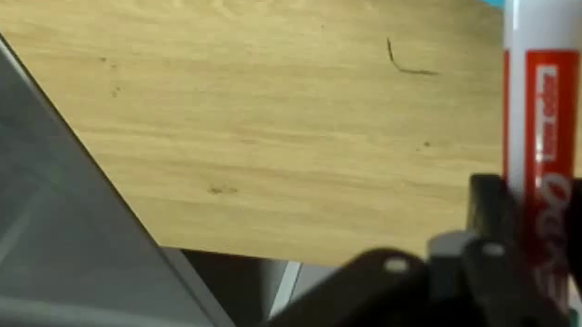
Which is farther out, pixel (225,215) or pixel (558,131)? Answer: Pixel (225,215)
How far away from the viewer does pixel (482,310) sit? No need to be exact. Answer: Roughly 10 centimetres
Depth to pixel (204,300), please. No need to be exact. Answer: Roughly 80 centimetres
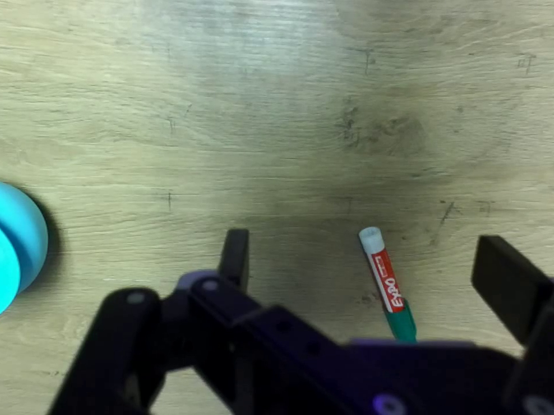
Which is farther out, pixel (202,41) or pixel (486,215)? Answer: Pixel (486,215)
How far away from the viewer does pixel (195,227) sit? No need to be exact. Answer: Roughly 36 centimetres
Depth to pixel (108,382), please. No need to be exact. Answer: Roughly 8 centimetres
